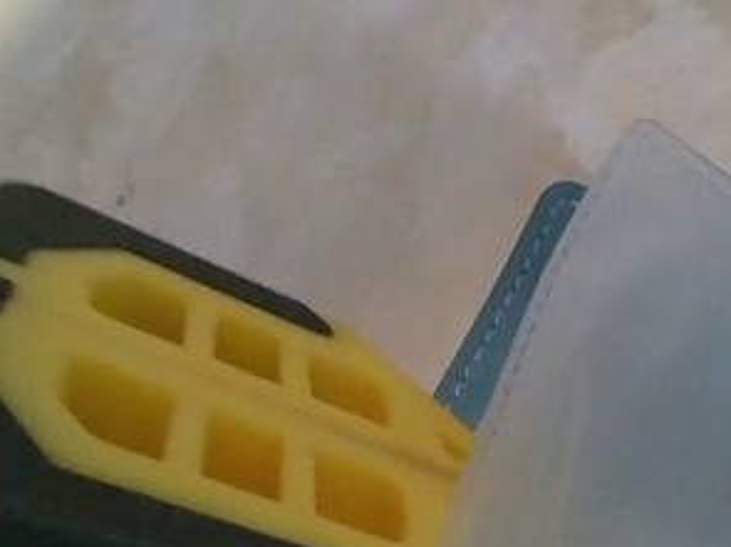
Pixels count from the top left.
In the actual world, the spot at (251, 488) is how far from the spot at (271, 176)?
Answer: Measured in 3D, the distance from the spot at (251, 488) to the spot at (271, 176) is 4.0 inches.
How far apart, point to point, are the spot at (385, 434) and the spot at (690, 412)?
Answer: The spot at (385, 434) and the spot at (690, 412) sit about 1.3 inches from each other.
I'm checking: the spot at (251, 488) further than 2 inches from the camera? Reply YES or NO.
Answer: YES
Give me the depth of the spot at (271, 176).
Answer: Along the camera's viewing axis, the spot at (271, 176) is 7.4 inches out.
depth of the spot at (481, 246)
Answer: The distance between the lens and the spot at (481, 246) is 6.0 inches.
